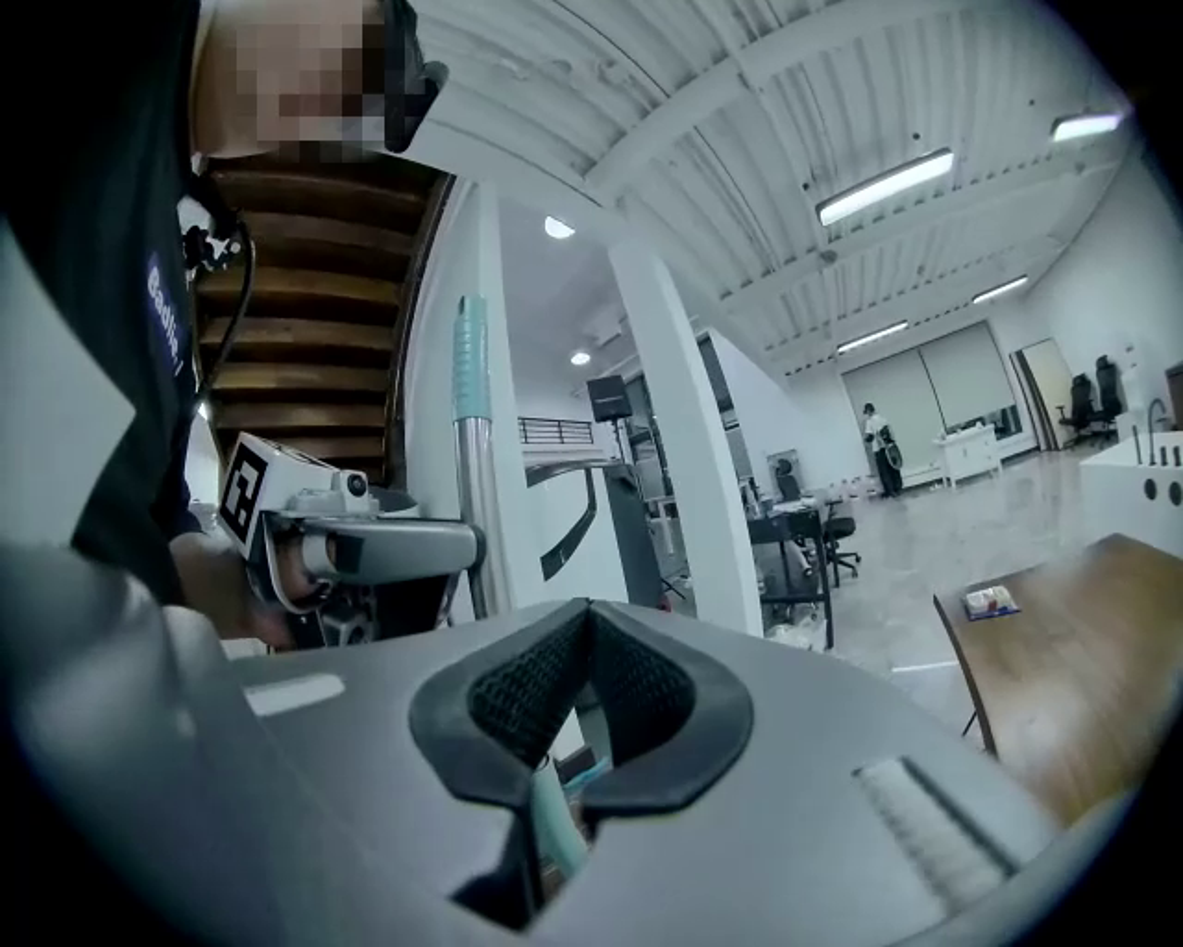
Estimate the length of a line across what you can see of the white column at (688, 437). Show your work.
Physical size ~ 27.2 cm
Endpoints: (663, 444), (721, 430)
Apparent size = sqrt((721 - 663)**2 + (444 - 430)**2) = 60 px
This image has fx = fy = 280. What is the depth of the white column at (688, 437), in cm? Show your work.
Depth = focal length * physical size / apparent size = 280 * 27.2 / 60 = 126.9 cm
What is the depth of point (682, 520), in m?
1.26
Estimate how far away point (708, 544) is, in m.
1.17
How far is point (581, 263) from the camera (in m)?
4.42
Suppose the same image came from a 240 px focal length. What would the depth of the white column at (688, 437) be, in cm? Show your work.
Depth = focal length * physical size / apparent size = 240 * 27.2 / 60 = 108.8 cm
